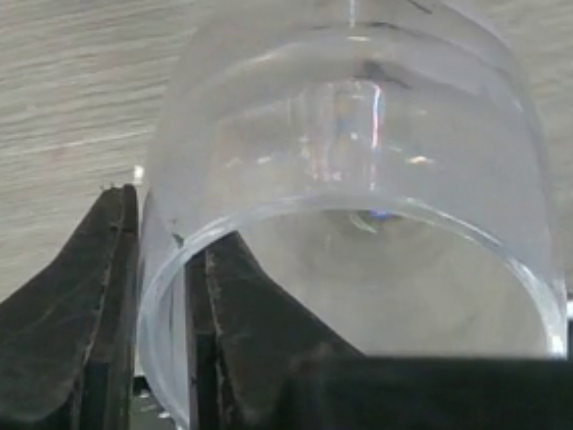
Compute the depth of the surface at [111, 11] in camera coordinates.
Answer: Its depth is about 35.1 cm.
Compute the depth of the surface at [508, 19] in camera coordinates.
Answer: Its depth is about 38.5 cm.
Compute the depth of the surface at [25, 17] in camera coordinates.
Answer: Its depth is about 34.5 cm.
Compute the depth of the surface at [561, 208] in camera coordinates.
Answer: Its depth is about 42.1 cm.
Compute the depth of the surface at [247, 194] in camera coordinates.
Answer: Its depth is about 11.5 cm.
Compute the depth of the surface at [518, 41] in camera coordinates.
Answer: Its depth is about 39.0 cm.
